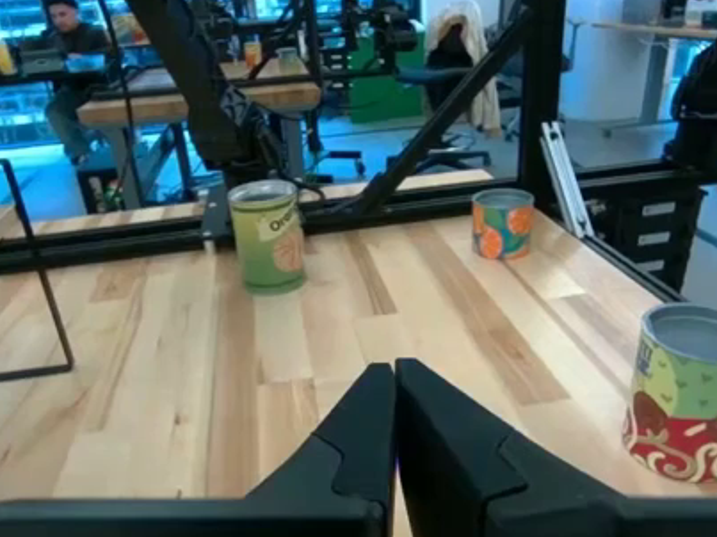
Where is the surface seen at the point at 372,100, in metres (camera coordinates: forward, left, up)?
(4.399, -0.103, 1.265)

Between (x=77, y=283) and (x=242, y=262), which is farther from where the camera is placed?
(x=77, y=283)

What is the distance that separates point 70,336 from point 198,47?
0.306 m

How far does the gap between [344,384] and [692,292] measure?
2.279 m

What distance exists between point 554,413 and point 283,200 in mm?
311

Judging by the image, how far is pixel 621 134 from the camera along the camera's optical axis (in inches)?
159.44

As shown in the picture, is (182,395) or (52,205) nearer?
(182,395)

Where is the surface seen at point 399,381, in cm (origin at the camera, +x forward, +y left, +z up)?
(9.5, -0.7, -1.9)

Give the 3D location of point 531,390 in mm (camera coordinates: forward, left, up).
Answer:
(425, -126, -90)

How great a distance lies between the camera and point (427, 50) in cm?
340.4

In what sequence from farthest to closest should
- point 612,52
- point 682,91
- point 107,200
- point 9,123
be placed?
point 612,52
point 9,123
point 107,200
point 682,91

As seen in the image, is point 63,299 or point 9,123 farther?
point 9,123

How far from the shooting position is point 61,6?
340.0 centimetres

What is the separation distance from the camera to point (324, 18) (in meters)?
2.664

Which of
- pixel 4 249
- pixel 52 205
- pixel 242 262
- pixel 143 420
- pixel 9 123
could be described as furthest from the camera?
pixel 9 123

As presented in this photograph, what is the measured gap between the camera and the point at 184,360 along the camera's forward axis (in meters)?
0.486

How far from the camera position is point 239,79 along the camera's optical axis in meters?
2.027

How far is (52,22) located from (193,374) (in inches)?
147.49

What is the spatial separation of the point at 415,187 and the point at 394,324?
0.330 m

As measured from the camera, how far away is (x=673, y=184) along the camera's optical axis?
780 millimetres

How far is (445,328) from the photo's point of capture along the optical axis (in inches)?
20.01

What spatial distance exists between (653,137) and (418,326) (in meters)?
4.050

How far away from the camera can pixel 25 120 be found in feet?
11.721
